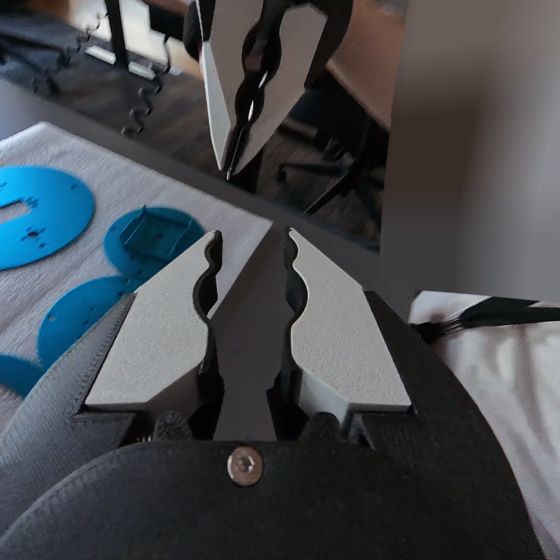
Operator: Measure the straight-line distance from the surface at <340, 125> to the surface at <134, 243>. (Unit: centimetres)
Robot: approx. 93.9 centimetres
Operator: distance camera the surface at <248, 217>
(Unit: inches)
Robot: approx. 10.9 inches
